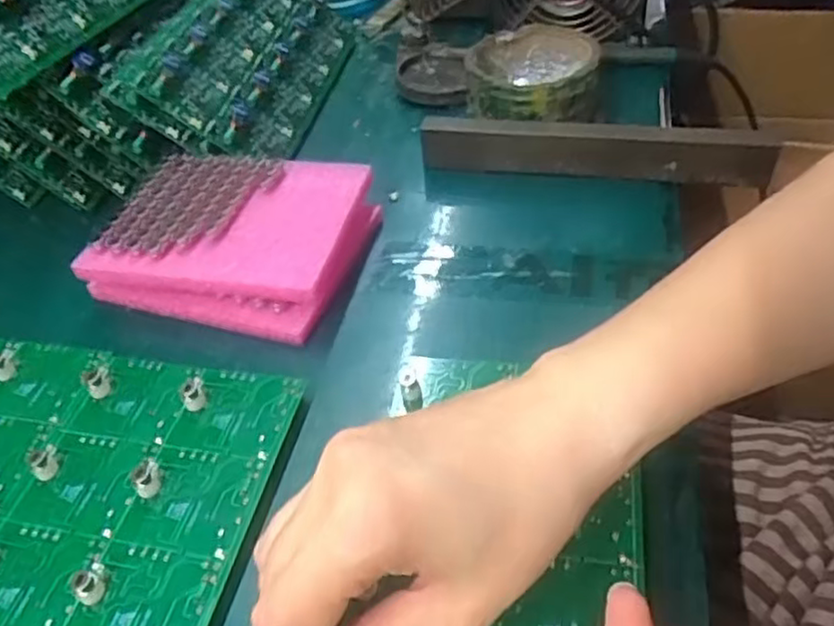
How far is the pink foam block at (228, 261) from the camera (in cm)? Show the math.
Opposite edges: (72, 269), (371, 170)
Physical size ≈ 18.3 cm
Apparent size = √((371 - 72)² + (269 - 170)²) = 315 px
Focal length ≈ 680 px
Distance from the camera = focal length · physical size / apparent size = 680 · 18.3 / 315 = 39.5 cm
